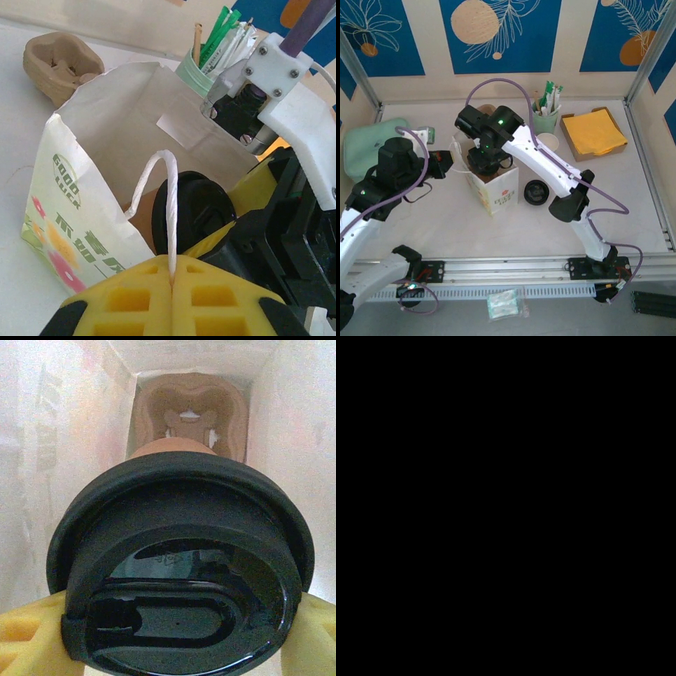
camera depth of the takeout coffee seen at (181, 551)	70 millimeters
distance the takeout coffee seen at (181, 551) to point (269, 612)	34 millimeters
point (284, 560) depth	70 millimeters
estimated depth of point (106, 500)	77 millimeters
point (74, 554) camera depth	86 millimeters
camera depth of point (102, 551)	67 millimeters
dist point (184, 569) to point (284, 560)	26 millimeters
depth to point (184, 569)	72 millimeters
